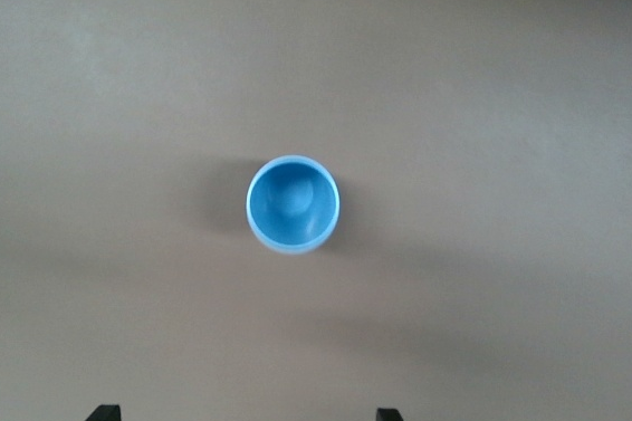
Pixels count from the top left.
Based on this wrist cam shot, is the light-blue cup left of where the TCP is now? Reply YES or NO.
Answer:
NO
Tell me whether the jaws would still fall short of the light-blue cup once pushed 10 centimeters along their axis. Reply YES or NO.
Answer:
YES
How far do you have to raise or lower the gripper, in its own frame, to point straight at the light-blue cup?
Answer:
9.1 centimeters up
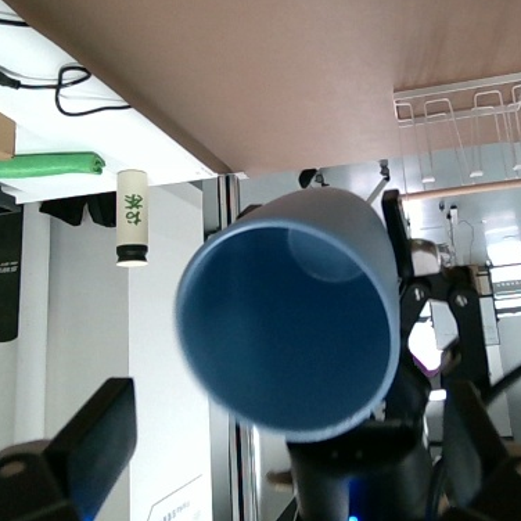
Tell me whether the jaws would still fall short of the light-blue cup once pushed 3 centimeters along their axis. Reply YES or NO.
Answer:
YES
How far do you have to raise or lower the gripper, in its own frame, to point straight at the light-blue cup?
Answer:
1.4 centimeters up
